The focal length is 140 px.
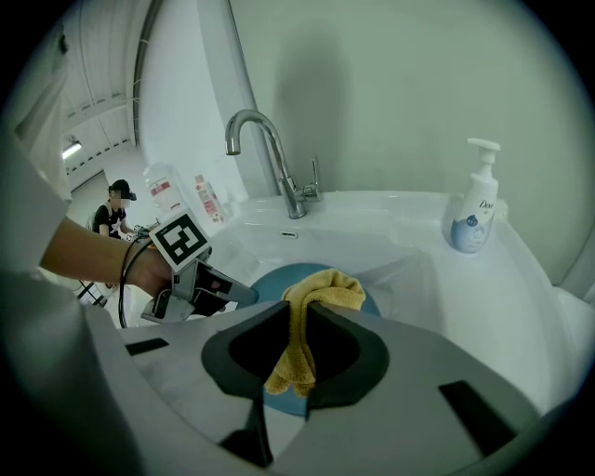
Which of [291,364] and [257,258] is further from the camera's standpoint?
[257,258]

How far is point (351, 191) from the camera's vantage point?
31.8cm

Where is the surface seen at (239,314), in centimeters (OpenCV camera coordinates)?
(-3.6, 4.7, 7.6)

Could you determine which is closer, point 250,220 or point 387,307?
point 387,307

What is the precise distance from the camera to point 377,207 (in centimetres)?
28.5

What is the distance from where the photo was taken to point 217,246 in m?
0.468

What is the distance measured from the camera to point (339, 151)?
0.391 metres

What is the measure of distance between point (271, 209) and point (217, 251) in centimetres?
25.0

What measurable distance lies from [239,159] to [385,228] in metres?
0.524

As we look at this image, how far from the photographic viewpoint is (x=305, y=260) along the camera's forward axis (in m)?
0.350

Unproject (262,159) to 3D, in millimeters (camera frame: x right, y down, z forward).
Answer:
(-151, -329, 540)

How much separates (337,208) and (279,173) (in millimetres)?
164

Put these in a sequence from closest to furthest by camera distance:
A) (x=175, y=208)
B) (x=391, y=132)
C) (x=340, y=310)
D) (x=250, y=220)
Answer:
(x=340, y=310) → (x=391, y=132) → (x=250, y=220) → (x=175, y=208)

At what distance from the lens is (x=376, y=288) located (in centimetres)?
26.4

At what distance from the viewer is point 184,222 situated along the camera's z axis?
158mm

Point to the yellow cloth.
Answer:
[320, 290]

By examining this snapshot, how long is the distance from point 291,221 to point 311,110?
0.368 metres

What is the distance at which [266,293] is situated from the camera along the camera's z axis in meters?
0.236
